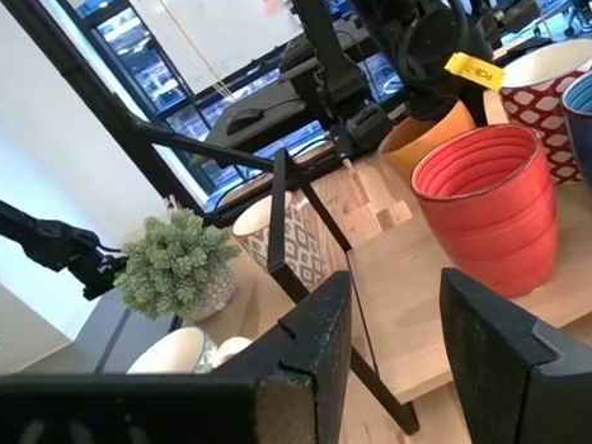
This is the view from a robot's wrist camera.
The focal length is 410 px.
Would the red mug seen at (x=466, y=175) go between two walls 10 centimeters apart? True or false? true
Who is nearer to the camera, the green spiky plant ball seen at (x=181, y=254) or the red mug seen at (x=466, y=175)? the red mug
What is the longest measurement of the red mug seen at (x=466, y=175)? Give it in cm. ~12.3 centimeters
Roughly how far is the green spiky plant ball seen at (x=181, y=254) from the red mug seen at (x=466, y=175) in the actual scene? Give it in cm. ~35.7 centimeters
